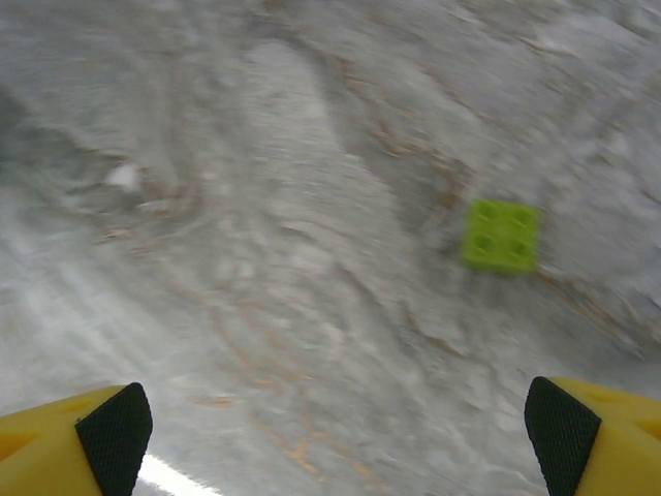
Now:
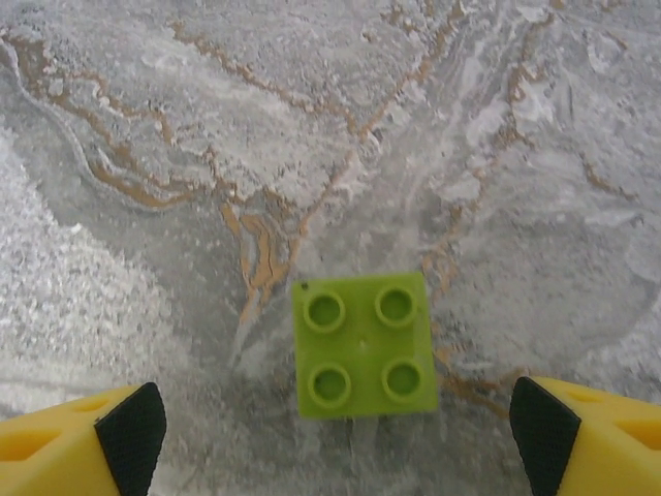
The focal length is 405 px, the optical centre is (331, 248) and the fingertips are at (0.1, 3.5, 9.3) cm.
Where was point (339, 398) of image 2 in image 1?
[485, 249]
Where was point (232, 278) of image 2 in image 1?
[428, 197]
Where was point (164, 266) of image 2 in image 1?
[395, 183]
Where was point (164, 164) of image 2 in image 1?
[405, 135]
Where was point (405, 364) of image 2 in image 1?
[521, 242]
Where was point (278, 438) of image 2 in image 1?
[436, 278]
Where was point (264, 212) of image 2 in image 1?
[453, 169]
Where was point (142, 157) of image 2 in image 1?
[394, 129]
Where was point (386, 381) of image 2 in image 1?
[511, 247]
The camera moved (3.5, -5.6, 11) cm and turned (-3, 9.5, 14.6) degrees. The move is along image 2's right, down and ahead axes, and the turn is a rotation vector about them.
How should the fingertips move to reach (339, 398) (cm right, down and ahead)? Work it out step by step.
In image 1: (485, 249)
Lens distortion: small
Without the rotation = (485, 249) rotated by (3, -9.5, -14.6) degrees = (406, 199)
Shift in y = 199 − 398 = -199 px
Pixels from centre = 199 − 248 = -49 px
Depth = (focal length × move down − pixels from centre × move ahead) ÷ shift = (405 × (-5.6) − (-49) × 11) ÷ (-199) = (-2268 − (-539)) ÷ (-199) = -1729 ÷ (-199) = 8.7 cm
Right of the camera = (x − centre x) × depth ÷ focal length = (339 − 331) × 8.7 ÷ 405 = 0.2 cm
Down from the camera = (y − centre y) × depth ÷ focal length = (398 − 248) × 8.7 ÷ 405 = 3.2 cm
Offset = (right, down, depth) − fingertips = (0.2, 3.2, 8.7) − (0.1, 3.5, 9.3) = (0.1, -0.3, -0.6) cm
Between the fingers? yes
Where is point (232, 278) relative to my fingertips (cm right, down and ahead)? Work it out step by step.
In image 1: (428, 197)
Lens distortion: small
Without the rotation = (428, 197) rotated by (3, -9.5, -14.6) degrees = (342, 163)
Shift in y = 163 − 278 = -115 px
Pixels from centre = 163 − 248 = -85 px
Depth = (focal length × move down − pixels from centre × move ahead) ÷ shift = (405 × (-5.6) − (-85) × 11) ÷ (-115) = (-2268 − (-935)) ÷ (-115) = -1333 ÷ (-115) = 11.6 cm
Right of the camera = (x − centre x) × depth ÷ focal length = (232 − 331) × 11.6 ÷ 405 = -2.8 cm
Down from the camera = (y − centre y) × depth ÷ focal length = (278 − 248) × 11.6 ÷ 405 = 0.9 cm
Offset = (right, down, depth) − fingertips = (-2.8, 0.9, 11.6) − (0.1, 3.5, 9.3) = (-2.9, -2.6, 2.3) cm
Between the fingers? no
